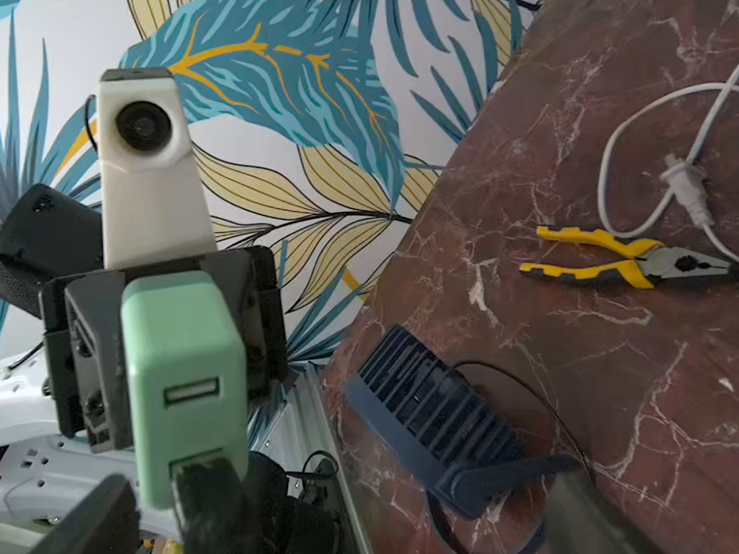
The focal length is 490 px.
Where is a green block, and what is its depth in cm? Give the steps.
Position in the image: (186, 347)
Opposite edges: (129, 394), (246, 382)
Size in the image = √((246 − 129)² + (394 − 382)²) = 118 px
Actual size ≈ 2.5 cm
Depth = focal length × actual size / size in the image = 490 × 2.5 / 118 = 10.4 cm
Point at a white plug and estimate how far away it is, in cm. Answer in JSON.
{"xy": [685, 176], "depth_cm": 35.3}
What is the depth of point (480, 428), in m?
0.319
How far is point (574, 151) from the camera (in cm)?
49.8
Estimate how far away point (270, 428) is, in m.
0.816
